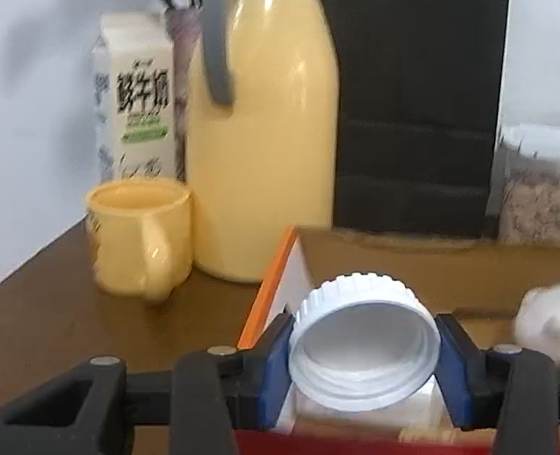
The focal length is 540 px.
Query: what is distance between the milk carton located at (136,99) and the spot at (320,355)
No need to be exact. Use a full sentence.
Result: The segment joining the milk carton located at (136,99) and the spot at (320,355) has a length of 0.45 meters.
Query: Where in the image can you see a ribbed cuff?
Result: I can't find the ribbed cuff in this picture.
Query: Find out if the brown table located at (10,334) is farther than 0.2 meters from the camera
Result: Yes
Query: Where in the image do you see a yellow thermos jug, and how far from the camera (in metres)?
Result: (263,117), 0.43 meters
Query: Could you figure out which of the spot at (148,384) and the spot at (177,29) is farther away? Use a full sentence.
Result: In this photo, of the spot at (148,384) and the spot at (177,29), the more distant one is the spot at (177,29).
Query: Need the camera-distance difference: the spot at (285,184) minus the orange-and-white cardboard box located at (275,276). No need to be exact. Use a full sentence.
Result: Measured from the camera, the spot at (285,184) sits behind the orange-and-white cardboard box located at (275,276) by 0.12 meters.
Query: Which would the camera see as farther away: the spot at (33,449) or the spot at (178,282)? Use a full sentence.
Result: Between the spot at (33,449) and the spot at (178,282), the one lying at greater depth is the spot at (178,282).
